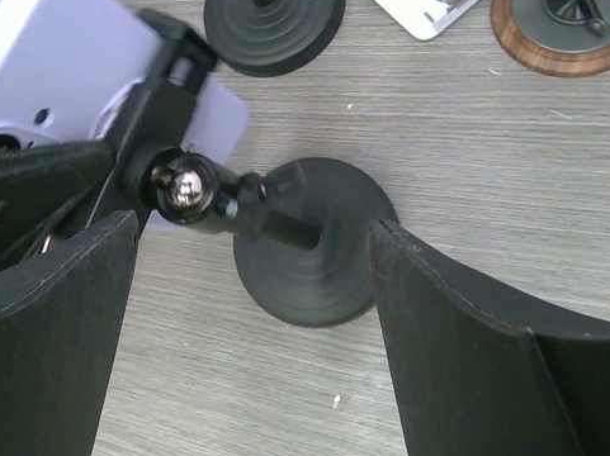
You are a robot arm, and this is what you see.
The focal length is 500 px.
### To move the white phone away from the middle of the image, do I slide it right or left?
left

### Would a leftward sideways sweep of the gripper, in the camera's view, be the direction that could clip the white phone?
yes

